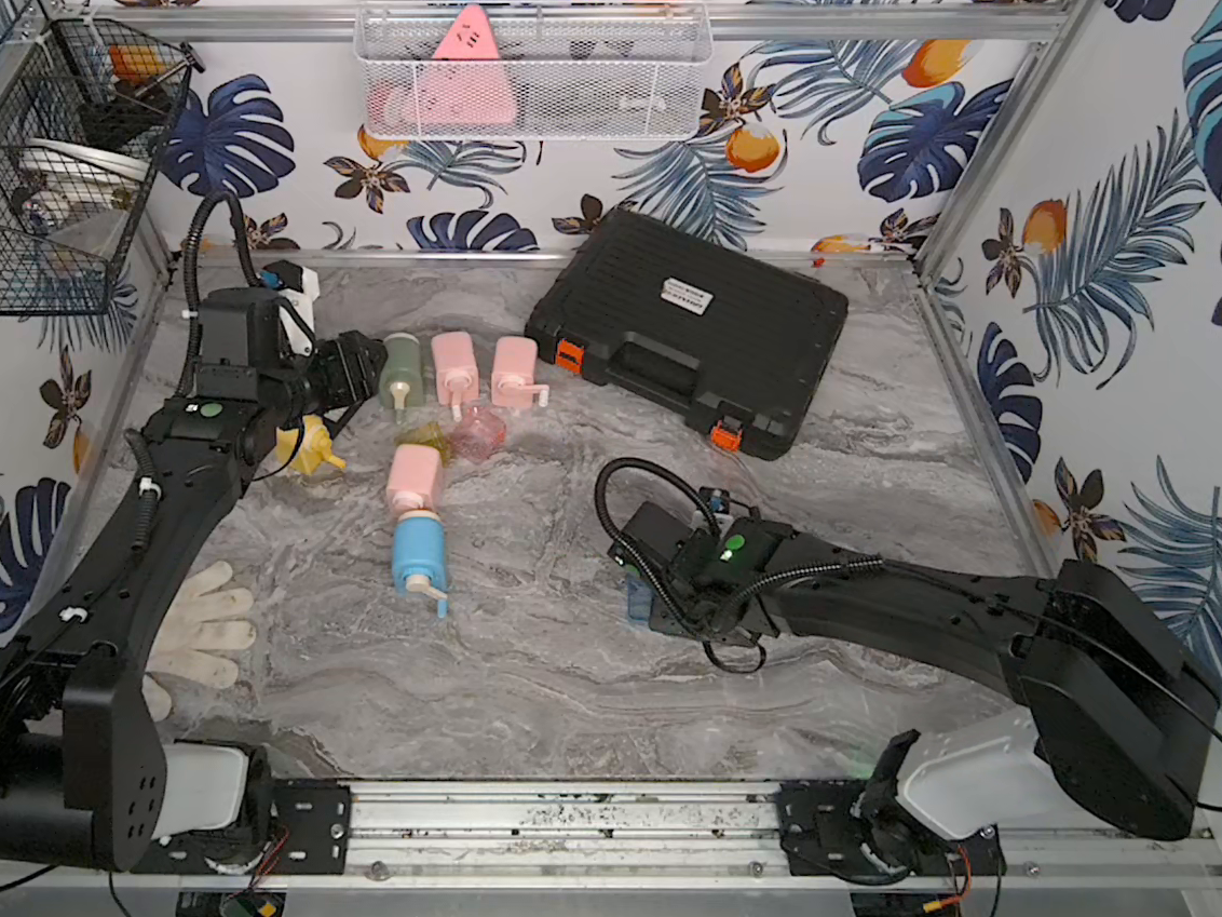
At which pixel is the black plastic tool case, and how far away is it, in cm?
(764, 345), 104.9 cm
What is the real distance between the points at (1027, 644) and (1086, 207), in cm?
69.7
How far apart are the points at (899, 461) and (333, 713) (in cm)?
74.4
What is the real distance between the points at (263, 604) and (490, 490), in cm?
29.1
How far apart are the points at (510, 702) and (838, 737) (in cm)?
33.5
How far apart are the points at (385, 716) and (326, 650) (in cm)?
9.7
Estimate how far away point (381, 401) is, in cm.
106.1
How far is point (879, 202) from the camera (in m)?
1.212
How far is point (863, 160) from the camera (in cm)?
115.0
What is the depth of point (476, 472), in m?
1.009
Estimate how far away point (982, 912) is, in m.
0.719
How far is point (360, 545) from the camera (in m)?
0.948
